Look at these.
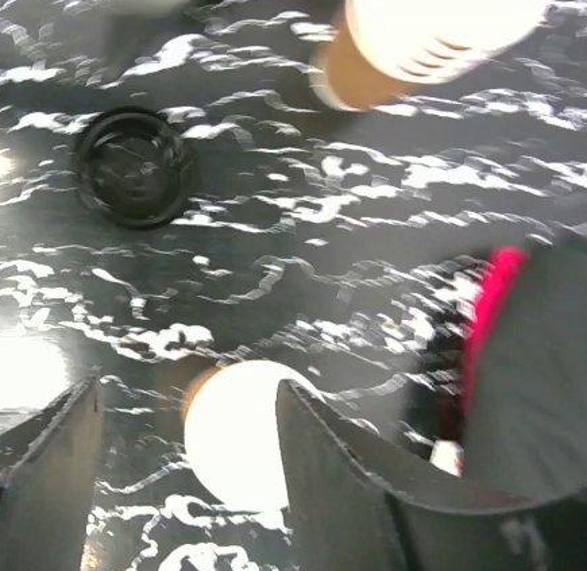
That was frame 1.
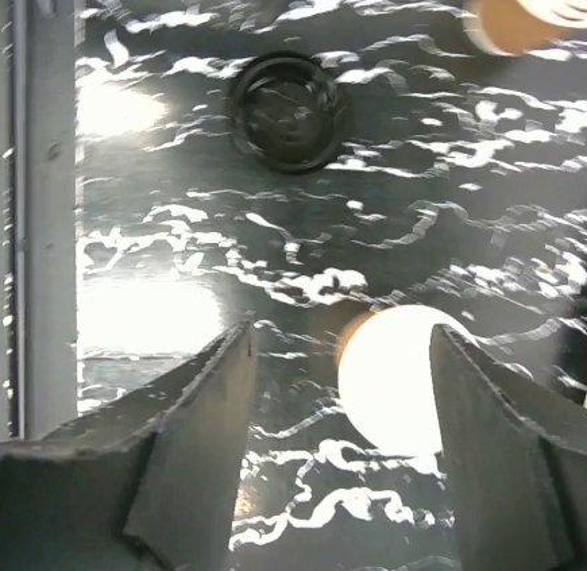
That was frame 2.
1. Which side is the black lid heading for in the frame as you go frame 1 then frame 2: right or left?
right
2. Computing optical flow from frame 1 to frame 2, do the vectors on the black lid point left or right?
right
